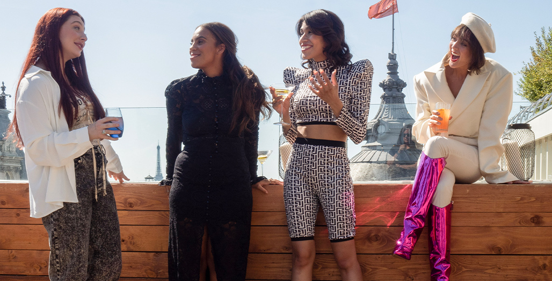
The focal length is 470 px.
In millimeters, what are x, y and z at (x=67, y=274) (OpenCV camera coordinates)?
(-930, 599, 2120)

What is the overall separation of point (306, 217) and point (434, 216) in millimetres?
747

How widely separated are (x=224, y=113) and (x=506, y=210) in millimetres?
1784

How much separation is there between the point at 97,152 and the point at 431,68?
2.04 meters

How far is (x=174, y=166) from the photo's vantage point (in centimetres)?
262

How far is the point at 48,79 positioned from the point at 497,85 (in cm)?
243

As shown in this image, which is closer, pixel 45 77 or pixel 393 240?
pixel 45 77

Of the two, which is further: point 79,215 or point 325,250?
point 325,250

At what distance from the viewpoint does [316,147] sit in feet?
8.28

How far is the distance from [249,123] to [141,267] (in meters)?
1.25

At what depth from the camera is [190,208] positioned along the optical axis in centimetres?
247

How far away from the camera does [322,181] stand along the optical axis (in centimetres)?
249

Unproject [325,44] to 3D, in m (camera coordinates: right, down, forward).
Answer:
(0.28, -0.53, 2.61)

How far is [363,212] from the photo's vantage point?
9.57 ft

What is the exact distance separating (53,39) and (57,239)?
2.95 ft

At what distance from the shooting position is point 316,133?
2.55m

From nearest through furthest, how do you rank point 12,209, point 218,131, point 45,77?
1. point 45,77
2. point 218,131
3. point 12,209

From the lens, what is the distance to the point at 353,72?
2.56 meters

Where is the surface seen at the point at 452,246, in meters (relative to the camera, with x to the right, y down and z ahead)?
(1.07, 0.65, 2.81)

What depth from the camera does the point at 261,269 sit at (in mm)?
3000

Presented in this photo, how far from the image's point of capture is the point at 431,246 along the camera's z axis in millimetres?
2646

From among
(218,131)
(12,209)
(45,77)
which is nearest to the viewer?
(45,77)
